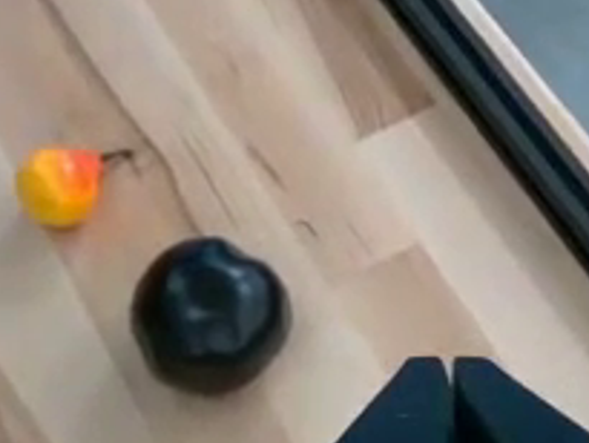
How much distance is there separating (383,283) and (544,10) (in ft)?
4.204

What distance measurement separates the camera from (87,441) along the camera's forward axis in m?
0.354

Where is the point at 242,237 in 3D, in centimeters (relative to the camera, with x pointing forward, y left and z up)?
(39.2, 2.0, -0.7)

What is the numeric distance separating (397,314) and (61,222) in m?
0.139

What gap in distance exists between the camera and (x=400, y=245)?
390 millimetres

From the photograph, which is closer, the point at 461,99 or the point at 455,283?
the point at 455,283

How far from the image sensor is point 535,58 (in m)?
1.500

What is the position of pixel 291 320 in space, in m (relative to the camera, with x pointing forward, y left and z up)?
(0.346, 0.000, -0.036)

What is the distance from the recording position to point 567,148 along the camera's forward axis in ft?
1.287

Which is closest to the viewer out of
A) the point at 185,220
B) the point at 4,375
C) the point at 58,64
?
the point at 4,375

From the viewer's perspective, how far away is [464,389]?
93 millimetres

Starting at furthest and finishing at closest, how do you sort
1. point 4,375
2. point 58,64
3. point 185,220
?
point 58,64 → point 185,220 → point 4,375

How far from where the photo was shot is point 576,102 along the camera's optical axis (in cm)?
146.0

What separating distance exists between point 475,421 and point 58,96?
0.368 m

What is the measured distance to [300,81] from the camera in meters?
0.428

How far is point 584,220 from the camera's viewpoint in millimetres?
379

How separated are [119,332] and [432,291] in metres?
0.125

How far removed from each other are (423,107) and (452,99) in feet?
0.047

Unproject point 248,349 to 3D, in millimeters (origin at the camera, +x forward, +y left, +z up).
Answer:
(330, 15, -45)

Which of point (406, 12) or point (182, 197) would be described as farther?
point (406, 12)

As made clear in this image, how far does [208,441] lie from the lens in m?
0.353

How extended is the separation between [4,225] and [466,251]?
7.52 inches
